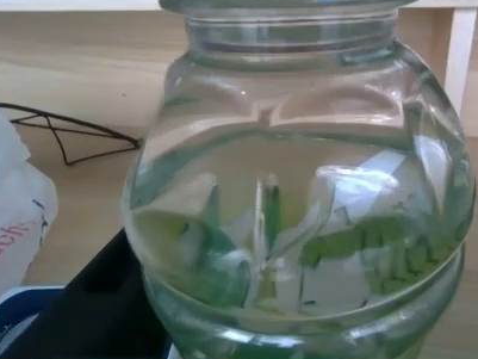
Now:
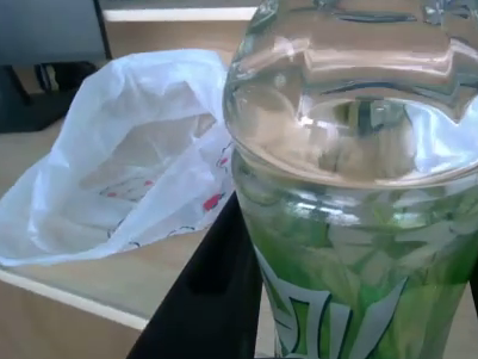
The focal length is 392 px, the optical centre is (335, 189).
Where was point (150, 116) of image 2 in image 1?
out of view
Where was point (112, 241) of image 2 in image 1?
out of view
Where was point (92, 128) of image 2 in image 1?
out of view
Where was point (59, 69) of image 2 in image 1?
out of view
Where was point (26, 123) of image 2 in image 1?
out of view
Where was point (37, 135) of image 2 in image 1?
out of view
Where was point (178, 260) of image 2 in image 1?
out of view
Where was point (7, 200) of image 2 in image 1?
out of view
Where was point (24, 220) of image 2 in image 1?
out of view
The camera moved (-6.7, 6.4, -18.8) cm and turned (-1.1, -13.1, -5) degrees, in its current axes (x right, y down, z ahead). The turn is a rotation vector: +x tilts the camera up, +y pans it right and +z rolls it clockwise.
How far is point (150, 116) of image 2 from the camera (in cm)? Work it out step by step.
In image 1: out of view, so can't triangulate
Depth by eye ≈ 62.2 cm
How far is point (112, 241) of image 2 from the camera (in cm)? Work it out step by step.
In image 1: out of view, so can't triangulate
Depth by eye ≈ 38.3 cm
